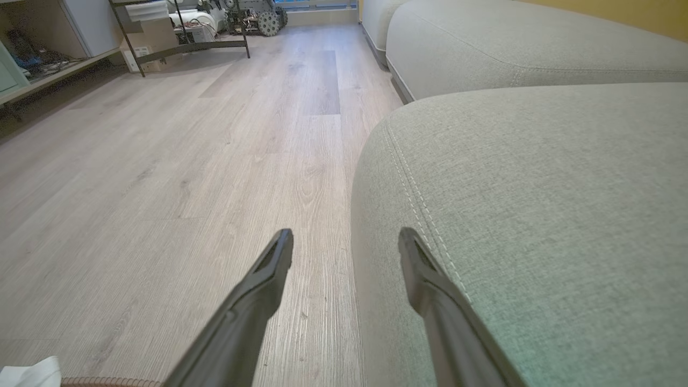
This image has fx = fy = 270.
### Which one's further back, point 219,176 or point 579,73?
Point 219,176.

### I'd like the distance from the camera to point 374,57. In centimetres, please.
184 cm.

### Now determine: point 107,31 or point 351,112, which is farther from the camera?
Point 107,31.

